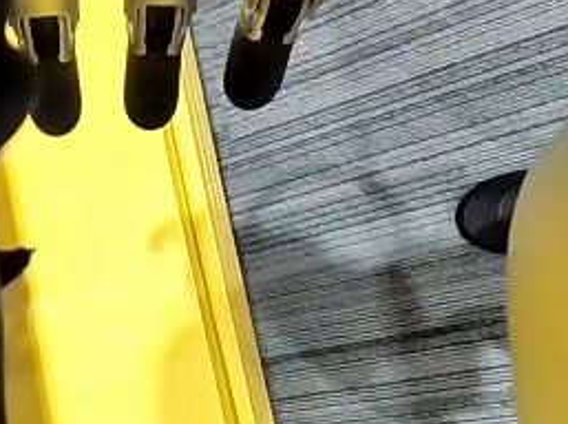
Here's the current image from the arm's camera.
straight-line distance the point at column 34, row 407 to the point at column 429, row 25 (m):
0.437
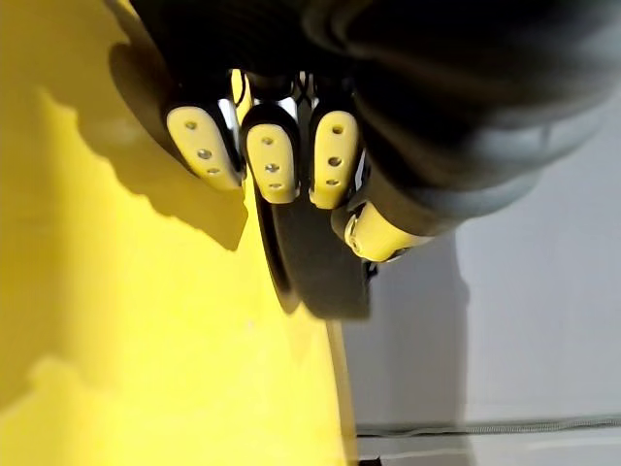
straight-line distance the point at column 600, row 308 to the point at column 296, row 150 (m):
0.955
